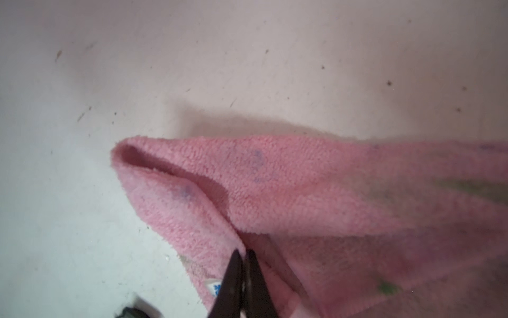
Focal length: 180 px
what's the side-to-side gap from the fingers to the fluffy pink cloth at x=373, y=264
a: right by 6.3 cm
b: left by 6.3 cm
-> a
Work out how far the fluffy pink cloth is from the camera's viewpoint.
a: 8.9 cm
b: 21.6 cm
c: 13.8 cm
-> a
